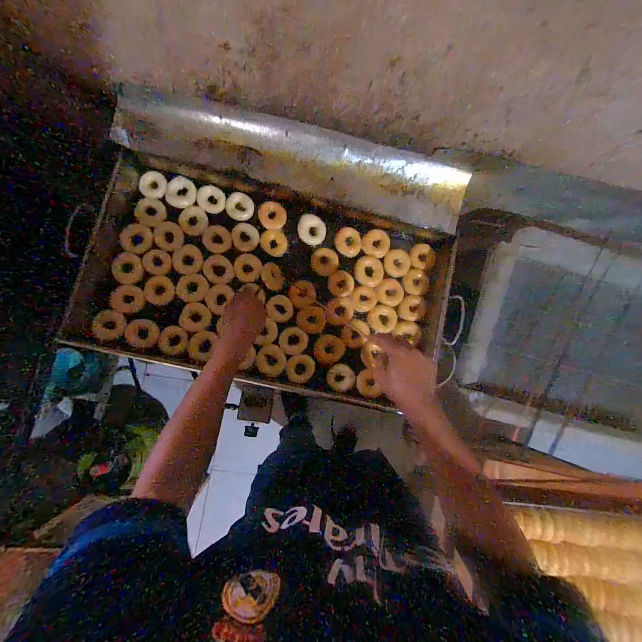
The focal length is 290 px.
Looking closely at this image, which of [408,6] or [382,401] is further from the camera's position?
[382,401]

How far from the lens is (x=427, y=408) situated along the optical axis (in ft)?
2.448

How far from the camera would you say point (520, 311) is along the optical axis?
776 mm

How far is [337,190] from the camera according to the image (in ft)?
2.442

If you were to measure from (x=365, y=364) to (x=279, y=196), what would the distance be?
19.23 inches

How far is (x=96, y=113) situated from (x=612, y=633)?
168.1cm

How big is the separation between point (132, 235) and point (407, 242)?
0.696 meters

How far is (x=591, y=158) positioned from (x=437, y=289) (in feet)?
1.317

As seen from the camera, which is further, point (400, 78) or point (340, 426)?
point (340, 426)

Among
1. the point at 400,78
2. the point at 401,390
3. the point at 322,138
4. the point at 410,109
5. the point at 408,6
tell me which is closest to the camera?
the point at 408,6

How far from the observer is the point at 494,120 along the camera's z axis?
0.572 m

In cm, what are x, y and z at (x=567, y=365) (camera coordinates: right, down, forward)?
(59.4, 10.7, 70.9)

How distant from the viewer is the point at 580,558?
71.2 centimetres

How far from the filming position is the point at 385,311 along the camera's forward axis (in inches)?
30.93

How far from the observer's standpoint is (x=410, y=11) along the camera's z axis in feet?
1.370

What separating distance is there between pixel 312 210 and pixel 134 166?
44.0 centimetres

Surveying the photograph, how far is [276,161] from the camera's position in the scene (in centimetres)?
71.2

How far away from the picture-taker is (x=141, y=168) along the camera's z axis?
28.53 inches

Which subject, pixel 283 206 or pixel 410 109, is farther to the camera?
pixel 283 206

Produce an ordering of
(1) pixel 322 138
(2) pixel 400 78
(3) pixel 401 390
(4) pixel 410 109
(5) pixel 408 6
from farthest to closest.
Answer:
(3) pixel 401 390, (1) pixel 322 138, (4) pixel 410 109, (2) pixel 400 78, (5) pixel 408 6

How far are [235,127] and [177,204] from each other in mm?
236

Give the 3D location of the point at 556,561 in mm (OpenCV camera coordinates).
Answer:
(571, 583, 715)

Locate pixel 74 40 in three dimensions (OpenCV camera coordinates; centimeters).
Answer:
(-44.2, -50.2, 52.8)
